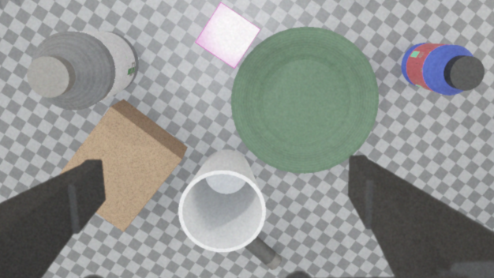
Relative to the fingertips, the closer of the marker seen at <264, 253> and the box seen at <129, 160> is the box.
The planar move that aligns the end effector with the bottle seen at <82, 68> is 12.3 centimetres to the left and 1.7 centimetres up.
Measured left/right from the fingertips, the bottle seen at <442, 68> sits 17.8 centimetres to the right.
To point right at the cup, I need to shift 2.3 centimetres to the left and 13.7 centimetres down.
